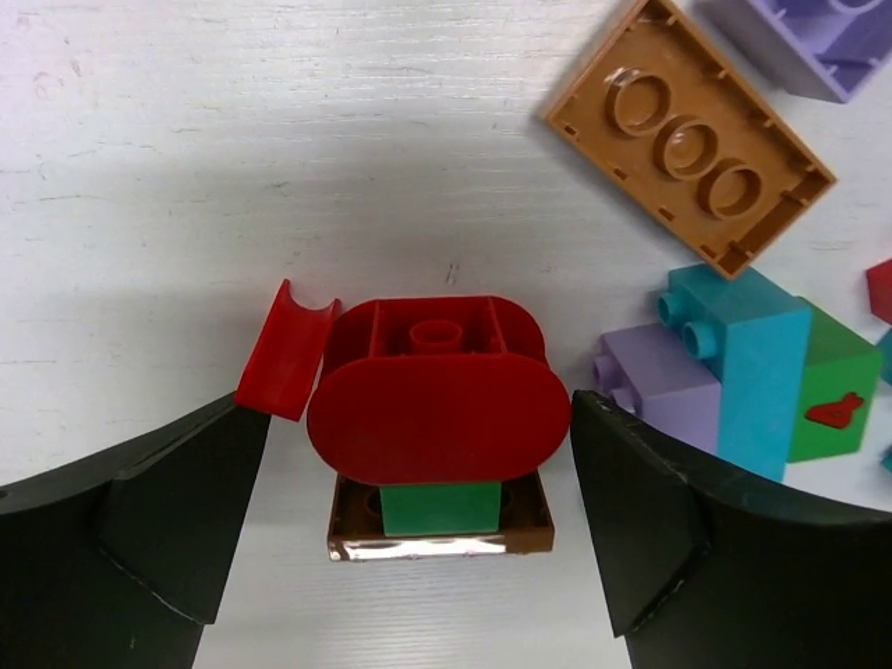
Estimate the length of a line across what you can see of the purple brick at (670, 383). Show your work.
True size ≈ 3.7 cm
Opposite edges: (599, 340), (718, 413)
Size in the image = √((718 - 599)² + (413 - 340)²) = 140 px
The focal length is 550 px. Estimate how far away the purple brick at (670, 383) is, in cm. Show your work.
Distance from the camera = focal length × true size / size in the image = 550 × 3.7 / 140 = 14.5 cm
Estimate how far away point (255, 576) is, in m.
0.204
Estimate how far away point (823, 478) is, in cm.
19.1
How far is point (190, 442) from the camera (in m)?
0.105
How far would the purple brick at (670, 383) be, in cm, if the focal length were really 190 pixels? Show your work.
Distance from the camera = focal length × true size / size in the image = 190 × 3.7 / 140 = 5.0 cm
